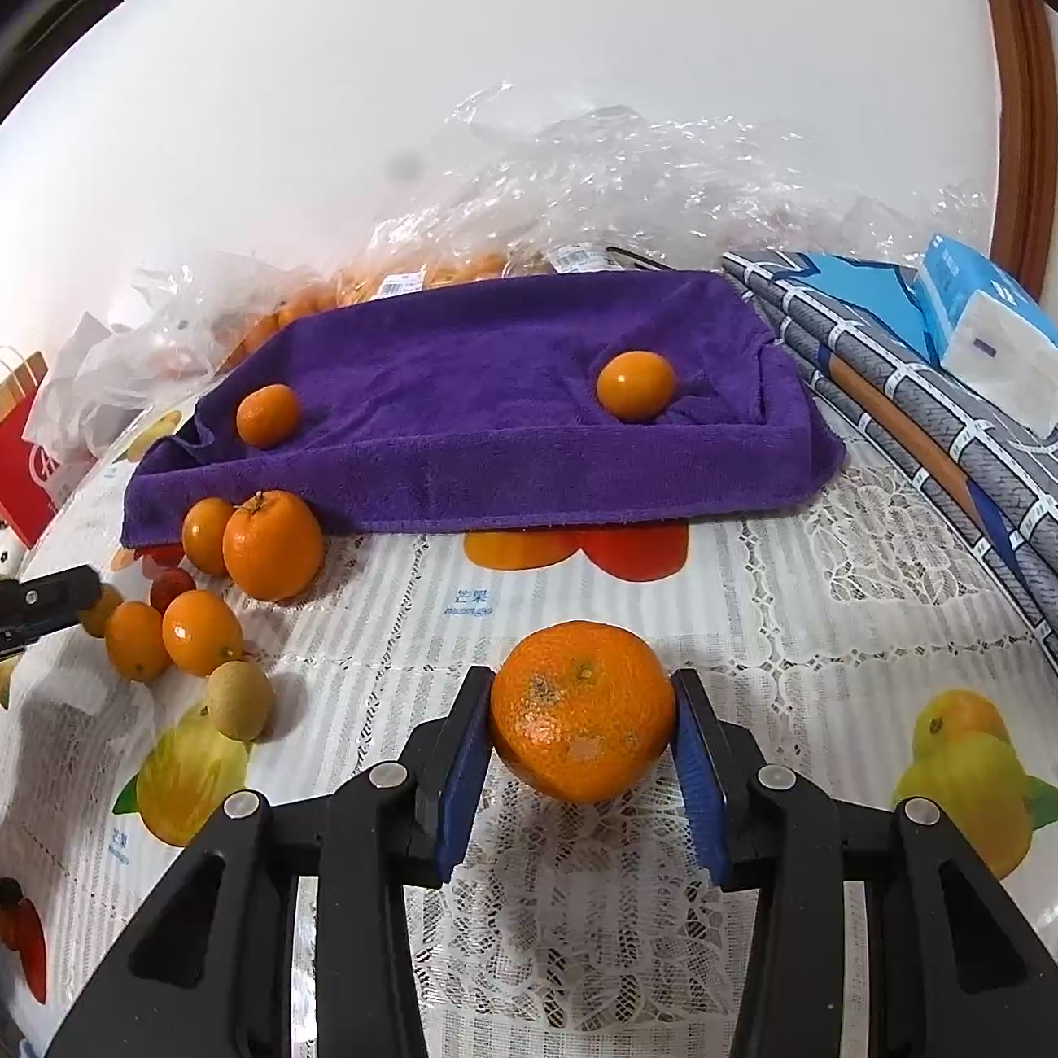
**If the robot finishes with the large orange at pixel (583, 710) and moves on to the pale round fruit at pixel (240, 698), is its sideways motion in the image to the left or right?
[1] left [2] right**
[1] left

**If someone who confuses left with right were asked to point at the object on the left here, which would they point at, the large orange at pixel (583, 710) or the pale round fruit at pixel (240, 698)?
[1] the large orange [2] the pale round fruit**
[1] the large orange

